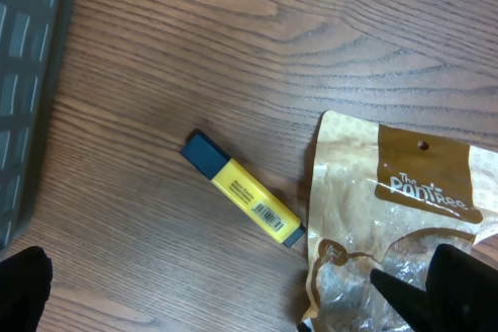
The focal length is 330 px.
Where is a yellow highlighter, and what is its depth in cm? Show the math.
Pixel: (204, 154)
Opposite edges: (189, 140), (297, 238)
Apparent size = √((297 − 189)² + (238 − 140)²) = 146 px
Physical size ≈ 11.4 cm
Depth = focal length × physical size ÷ apparent size = 330 × 11.4 ÷ 146 = 25.8 cm
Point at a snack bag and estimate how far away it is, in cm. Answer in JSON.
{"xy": [415, 190], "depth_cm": 22.3}
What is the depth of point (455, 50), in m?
0.241
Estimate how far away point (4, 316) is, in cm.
7.5
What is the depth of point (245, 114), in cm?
26.1
